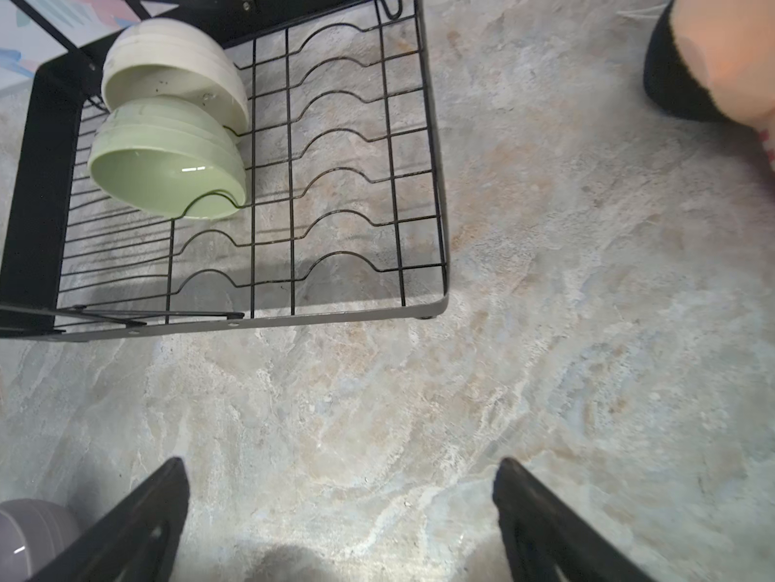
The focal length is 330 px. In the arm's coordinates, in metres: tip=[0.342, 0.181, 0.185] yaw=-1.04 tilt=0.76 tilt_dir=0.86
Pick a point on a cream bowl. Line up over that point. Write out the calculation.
Cream bowl: pixel (175, 65)
Spot straight below the gripper: (411, 416)
Gap right in the picture ≈ -0.152 m
Gap up in the picture ≈ 0.237 m
Picture right, in the arm's axes = (cos(yaw), sin(yaw)) = (cos(-1.04), sin(-1.04)) = (0.506, -0.862)
Picture up, in the arm's axes = (-sin(yaw), cos(yaw)) = (0.862, 0.506)
Move = gap right × picture right + gap up × picture up = -0.152 × (0.506, -0.862) + 0.237 × (0.862, 0.506) = (0.127, 0.251) m
Goal = tip + move = (0.342, 0.181) + (0.127, 0.251) = (0.469, 0.432) m
Length of the move = √(0.127² + 0.251²) = 0.281 m
Lined up to begin with (within 0.02 m)? 0.281 ≥ 0.02, so no
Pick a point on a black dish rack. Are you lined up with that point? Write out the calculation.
Black dish rack: pixel (222, 325)
Spot straight below the gripper: (411, 416)
Gap right in the picture ≈ -0.169 m
Gap up in the picture ≈ 0.070 m
Picture right, in the arm's axes = (cos(yaw), sin(yaw)) = (cos(-1.04), sin(-1.04)) = (0.506, -0.862)
Picture up, in the arm's axes = (-sin(yaw), cos(yaw)) = (0.862, 0.506)
Move = gap right × picture right + gap up × picture up = -0.169 × (0.506, -0.862) + 0.070 × (0.862, 0.506) = (-0.025, 0.181) m
Goal = tip + move = (0.342, 0.181) + (-0.025, 0.181) = (0.317, 0.362) m
Length of the move = √((-0.025)² + 0.181²) = 0.183 m
Lined up (within 0.02 m)? 0.183 ≥ 0.02, so no
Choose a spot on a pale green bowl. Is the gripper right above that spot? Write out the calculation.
Pale green bowl: pixel (167, 171)
Spot straight below the gripper: (411, 416)
Gap right in the picture ≈ -0.205 m
Gap up in the picture ≈ 0.196 m
Picture right, in the arm's axes = (cos(yaw), sin(yaw)) = (cos(-1.04), sin(-1.04)) = (0.506, -0.862)
Picture up, in the arm's axes = (-sin(yaw), cos(yaw)) = (0.862, 0.506)
Move = gap right × picture right + gap up × picture up = -0.205 × (0.506, -0.862) + 0.196 × (0.862, 0.506) = (0.065, 0.276) m
Goal = tip + move = (0.342, 0.181) + (0.065, 0.276) = (0.407, 0.457) m
Length of the move = √(0.065² + 0.276²) = 0.284 m
Lined up (within 0.02 m)? 0.284 ≥ 0.02, so no
